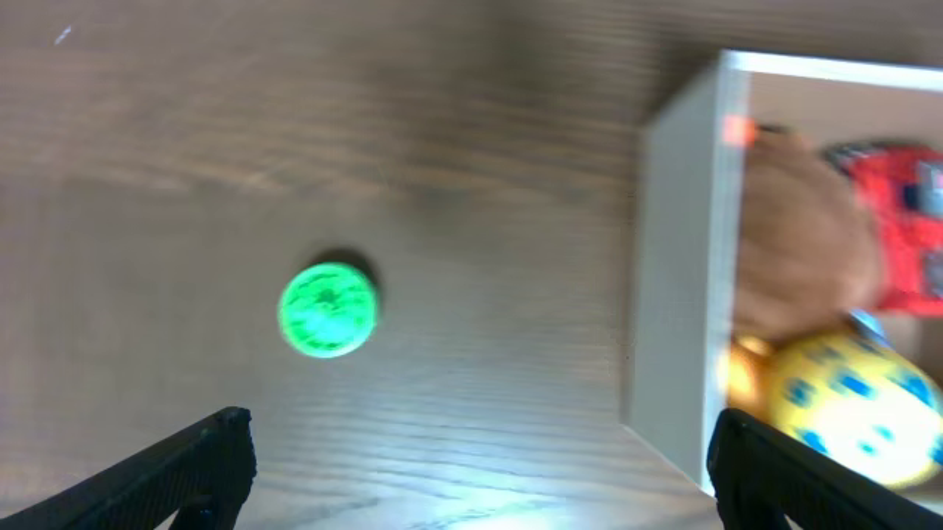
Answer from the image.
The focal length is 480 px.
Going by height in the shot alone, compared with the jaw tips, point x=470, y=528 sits lower.
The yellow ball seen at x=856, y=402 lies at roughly 7.7 inches from the camera.
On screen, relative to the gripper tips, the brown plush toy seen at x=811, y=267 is higher.
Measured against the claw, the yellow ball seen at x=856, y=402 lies right.
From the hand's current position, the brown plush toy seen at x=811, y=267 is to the right.
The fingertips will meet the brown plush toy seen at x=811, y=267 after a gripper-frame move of 5.9 inches right, 0.8 inches down and 4.7 inches forward.
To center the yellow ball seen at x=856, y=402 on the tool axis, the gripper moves 6.2 inches right and 2.6 inches down.
